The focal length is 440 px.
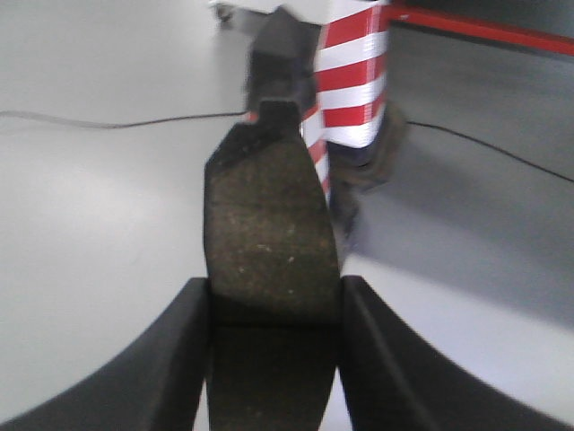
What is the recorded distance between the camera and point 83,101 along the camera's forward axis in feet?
5.35

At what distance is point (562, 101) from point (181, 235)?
4.309ft

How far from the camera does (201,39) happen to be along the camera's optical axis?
5.842 ft

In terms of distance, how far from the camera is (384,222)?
1271mm

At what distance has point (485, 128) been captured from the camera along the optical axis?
144.6 centimetres

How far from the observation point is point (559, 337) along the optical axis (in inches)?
41.27

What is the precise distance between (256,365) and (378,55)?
107.8cm

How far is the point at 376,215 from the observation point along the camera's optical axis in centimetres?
128.8

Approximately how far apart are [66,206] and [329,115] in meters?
0.84

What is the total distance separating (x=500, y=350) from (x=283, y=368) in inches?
42.95

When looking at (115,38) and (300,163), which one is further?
(115,38)

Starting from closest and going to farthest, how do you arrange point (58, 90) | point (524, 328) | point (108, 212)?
point (524, 328) < point (108, 212) < point (58, 90)

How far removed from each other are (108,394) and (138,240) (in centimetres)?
124.6

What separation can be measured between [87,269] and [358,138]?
836 millimetres

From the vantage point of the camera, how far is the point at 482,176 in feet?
4.37

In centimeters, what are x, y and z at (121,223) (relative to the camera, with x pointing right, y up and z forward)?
(-45.6, -8.1, 130.8)

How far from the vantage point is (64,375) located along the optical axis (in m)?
1.08

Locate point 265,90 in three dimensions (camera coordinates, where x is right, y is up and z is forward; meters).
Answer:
(-0.019, 0.190, 0.795)

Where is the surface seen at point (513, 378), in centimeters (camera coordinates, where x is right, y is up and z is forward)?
(53.5, -41.2, 100.5)

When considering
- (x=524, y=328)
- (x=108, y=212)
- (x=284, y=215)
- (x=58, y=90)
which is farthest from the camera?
(x=58, y=90)

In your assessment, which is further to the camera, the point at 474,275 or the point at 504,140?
the point at 504,140

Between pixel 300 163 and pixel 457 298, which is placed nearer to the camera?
pixel 300 163

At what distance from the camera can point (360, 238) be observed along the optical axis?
124.7cm
